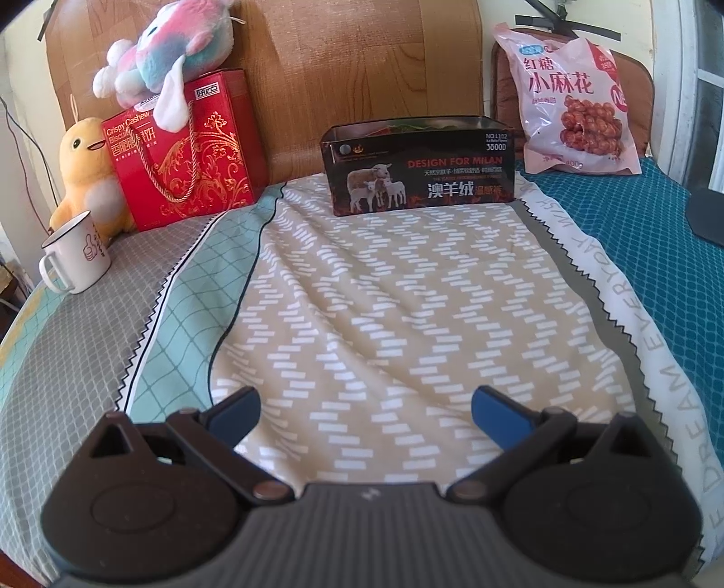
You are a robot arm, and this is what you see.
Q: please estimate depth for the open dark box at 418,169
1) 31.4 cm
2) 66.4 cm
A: 1)
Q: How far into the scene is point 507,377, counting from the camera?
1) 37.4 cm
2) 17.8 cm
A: 2)
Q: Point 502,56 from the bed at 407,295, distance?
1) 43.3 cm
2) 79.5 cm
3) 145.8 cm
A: 1)
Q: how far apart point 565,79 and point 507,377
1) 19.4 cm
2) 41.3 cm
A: 2)
